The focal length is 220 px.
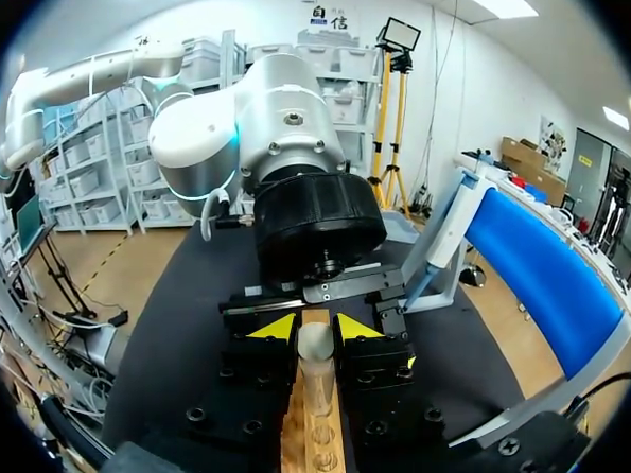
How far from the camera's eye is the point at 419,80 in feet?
5.768

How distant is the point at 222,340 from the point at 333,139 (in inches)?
13.39

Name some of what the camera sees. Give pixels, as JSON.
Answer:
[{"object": "stopper", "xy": [315, 347]}, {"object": "rack", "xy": [310, 448]}]

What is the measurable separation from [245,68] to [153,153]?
1920 mm

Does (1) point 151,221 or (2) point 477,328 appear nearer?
(2) point 477,328

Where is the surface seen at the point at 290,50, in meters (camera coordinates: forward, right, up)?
(1.226, -0.193, 1.377)

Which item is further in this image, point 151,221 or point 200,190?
point 151,221

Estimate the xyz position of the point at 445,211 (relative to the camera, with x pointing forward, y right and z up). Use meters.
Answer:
(0.264, 0.176, 0.033)

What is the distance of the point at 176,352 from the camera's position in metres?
0.284

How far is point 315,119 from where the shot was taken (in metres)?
0.169

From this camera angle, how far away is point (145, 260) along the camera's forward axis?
1.582 m

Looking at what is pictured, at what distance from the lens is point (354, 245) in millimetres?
108

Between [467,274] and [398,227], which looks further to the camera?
[467,274]

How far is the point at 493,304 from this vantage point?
4.101ft

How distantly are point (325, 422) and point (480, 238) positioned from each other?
253 mm

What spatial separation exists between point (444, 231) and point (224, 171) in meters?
0.264

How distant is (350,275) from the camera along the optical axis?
14.9 cm

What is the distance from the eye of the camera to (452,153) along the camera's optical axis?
222.2 cm
